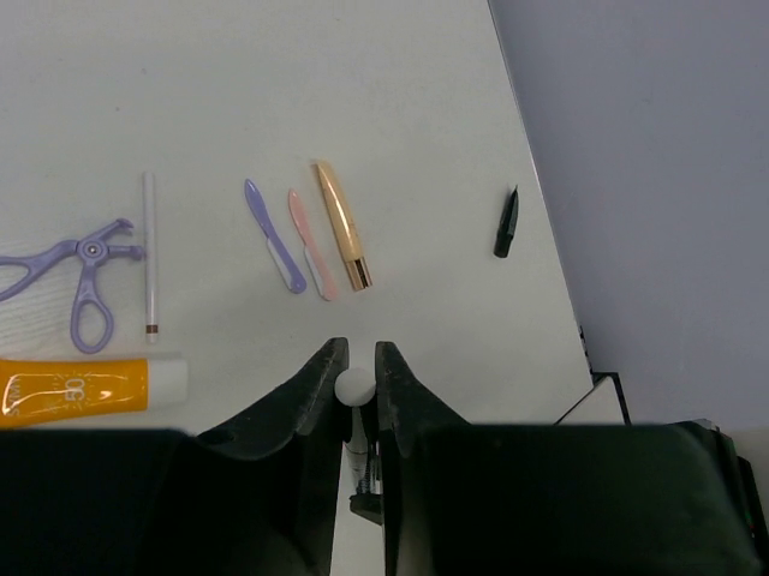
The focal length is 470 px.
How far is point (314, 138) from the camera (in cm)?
43.9
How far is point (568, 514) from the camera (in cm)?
3.0
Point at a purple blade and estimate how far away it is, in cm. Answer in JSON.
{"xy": [274, 237], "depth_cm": 40.0}
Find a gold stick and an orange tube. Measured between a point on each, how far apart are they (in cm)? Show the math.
Gold stick: pixel (344, 226), depth ~ 43.3 cm
Orange tube: pixel (84, 390), depth ~ 29.4 cm
Gap across the image ~ 19.8 cm
Depth gap = 43.3 - 29.4 = 13.9 cm
Straight-line distance = sqrt(gap across the image**2 + depth gap**2) = sqrt(19.8**2 + 13.9**2) = 24.2 cm
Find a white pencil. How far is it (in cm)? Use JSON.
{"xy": [149, 253], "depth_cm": 33.8}
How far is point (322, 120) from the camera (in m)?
0.447
